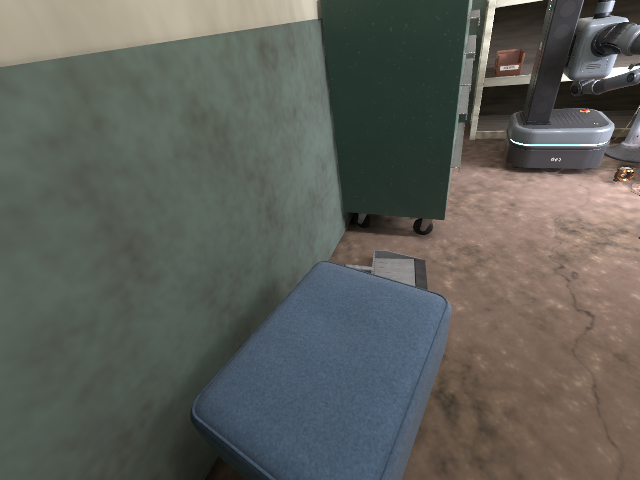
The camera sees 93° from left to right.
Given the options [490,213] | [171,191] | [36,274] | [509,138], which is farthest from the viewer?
[509,138]

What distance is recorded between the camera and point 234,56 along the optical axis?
27.17 inches

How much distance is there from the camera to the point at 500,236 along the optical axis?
1364 mm

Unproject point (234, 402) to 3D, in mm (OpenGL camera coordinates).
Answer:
(-156, -297, -554)

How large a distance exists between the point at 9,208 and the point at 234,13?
1.947 feet

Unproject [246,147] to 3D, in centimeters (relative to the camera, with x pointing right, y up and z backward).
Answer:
(-18.6, 23.4, -76.6)

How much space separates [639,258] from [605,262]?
0.122 meters

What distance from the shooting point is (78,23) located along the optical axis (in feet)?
1.360

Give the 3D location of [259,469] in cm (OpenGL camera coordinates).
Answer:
(-9.5, -35.9, -47.5)

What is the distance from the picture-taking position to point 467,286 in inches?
45.52

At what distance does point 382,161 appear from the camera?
4.130ft

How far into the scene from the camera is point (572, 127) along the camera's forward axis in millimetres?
1611

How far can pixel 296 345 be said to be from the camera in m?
0.632

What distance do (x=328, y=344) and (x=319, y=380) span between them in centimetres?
7.8

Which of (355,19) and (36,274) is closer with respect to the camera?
(36,274)

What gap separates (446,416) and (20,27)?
1.095m

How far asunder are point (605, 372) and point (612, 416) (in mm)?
128

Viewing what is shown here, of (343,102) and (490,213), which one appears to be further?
(490,213)

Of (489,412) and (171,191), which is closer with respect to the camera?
(171,191)

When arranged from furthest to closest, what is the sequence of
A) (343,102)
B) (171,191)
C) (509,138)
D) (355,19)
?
1. (509,138)
2. (343,102)
3. (355,19)
4. (171,191)

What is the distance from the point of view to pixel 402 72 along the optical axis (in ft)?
3.423

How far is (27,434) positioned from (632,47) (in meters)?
2.183

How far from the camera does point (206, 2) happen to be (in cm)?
60.6
